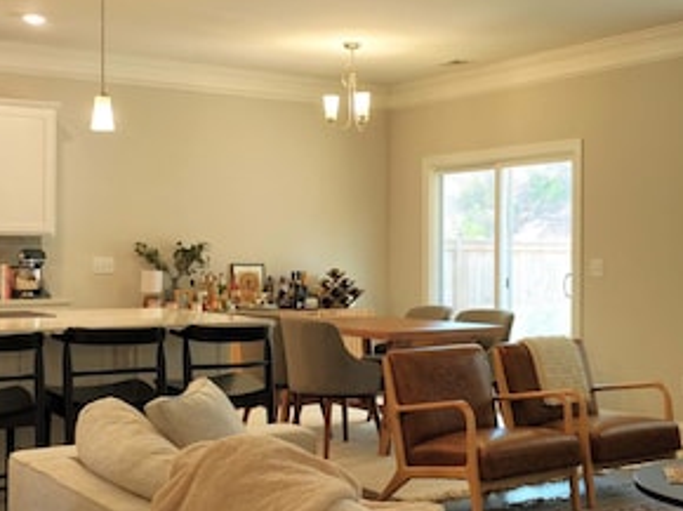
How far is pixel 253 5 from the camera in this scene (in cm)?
628

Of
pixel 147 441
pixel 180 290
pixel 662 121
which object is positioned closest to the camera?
pixel 147 441

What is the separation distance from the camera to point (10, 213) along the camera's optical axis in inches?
286

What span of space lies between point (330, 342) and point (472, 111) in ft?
9.93

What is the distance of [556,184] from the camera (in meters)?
7.67

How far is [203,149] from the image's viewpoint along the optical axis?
27.5 feet

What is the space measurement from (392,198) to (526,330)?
202 centimetres

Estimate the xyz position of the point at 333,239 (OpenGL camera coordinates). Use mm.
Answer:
(-63, 145, -9043)

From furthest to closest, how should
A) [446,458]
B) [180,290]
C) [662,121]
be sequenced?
1. [180,290]
2. [662,121]
3. [446,458]

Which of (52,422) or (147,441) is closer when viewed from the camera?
(147,441)

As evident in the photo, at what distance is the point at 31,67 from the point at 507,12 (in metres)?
3.54

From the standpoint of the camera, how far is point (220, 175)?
8464 mm

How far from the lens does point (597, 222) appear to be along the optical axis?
7.23 m

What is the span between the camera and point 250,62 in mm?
8142

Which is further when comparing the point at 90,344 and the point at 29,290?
the point at 29,290

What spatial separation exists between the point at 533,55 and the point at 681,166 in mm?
1594

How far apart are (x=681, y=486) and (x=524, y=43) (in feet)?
14.4

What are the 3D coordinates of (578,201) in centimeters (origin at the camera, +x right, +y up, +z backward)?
(172, 39, -738)

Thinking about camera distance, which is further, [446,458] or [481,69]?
[481,69]

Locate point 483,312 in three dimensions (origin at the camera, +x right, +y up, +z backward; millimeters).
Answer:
(1024, -404, -7315)

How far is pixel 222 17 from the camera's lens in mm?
6611

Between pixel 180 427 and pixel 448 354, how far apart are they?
7.38 feet

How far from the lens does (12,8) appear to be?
651 centimetres
